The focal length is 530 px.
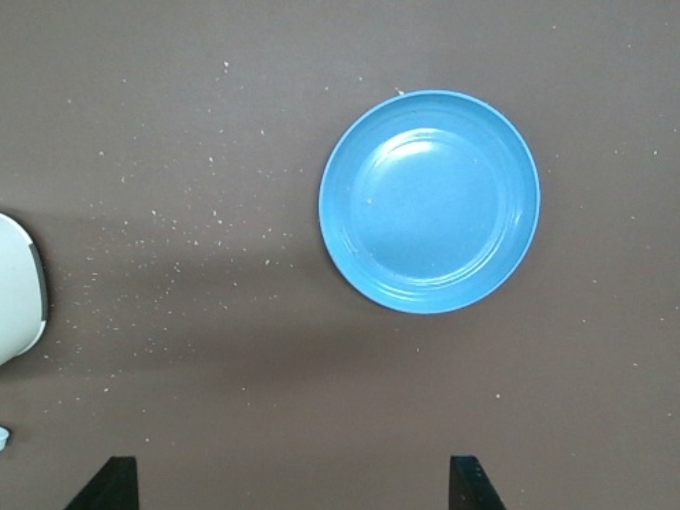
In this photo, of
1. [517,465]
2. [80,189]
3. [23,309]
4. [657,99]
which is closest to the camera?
[23,309]

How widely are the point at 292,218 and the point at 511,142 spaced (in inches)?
8.13

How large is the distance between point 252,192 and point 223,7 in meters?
0.16

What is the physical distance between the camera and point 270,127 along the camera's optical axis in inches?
18.63

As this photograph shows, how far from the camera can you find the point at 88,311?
1.590 ft

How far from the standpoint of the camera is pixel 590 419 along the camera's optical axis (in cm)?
55.5

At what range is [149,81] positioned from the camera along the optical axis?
0.46 m

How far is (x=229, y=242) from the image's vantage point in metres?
0.49

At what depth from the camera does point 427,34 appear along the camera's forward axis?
474 mm

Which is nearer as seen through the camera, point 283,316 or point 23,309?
point 23,309

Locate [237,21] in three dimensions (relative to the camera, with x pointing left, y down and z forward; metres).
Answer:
(0.088, -0.200, 0.455)

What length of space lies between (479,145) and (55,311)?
41.7 centimetres

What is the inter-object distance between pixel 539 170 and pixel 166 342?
1.277 ft

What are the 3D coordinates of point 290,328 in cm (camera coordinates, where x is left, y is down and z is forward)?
(4.7, 7.1, 50.7)

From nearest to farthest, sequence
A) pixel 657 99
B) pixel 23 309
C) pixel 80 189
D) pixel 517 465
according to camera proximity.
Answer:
pixel 23 309
pixel 80 189
pixel 657 99
pixel 517 465

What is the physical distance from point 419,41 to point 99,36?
0.28m

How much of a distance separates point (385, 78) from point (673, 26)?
0.27 metres

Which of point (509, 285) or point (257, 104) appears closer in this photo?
point (257, 104)

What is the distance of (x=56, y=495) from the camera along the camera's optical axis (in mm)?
513

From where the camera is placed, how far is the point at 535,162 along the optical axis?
0.50 metres

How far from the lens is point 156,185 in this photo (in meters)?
0.47

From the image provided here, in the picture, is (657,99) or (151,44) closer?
(151,44)

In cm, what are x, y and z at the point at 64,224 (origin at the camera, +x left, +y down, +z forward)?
(24.7, -2.7, 46.9)
